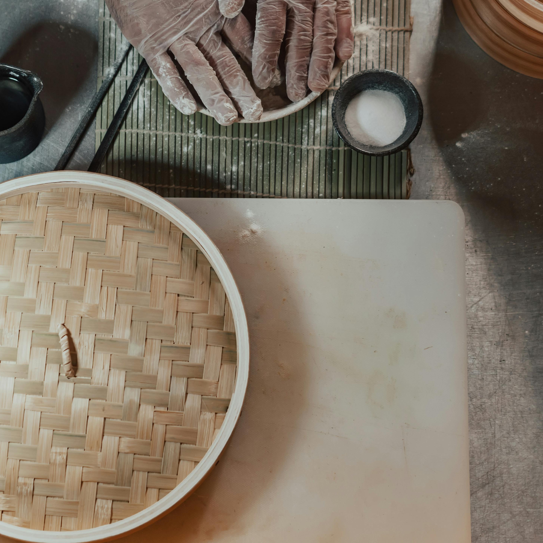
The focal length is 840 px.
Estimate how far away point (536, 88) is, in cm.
68.1
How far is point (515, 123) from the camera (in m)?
0.68
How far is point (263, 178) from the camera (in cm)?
66.4
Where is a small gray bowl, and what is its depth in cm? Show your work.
Location: (387, 86)
Opposite edges: (332, 101), (422, 115)
Size in the image = √((422 - 332)² + (115 - 101)²) = 91 px
Actual size ≈ 6.8 cm
Depth = focal length × actual size / size in the image = 840 × 6.8 / 91 = 62.8 cm
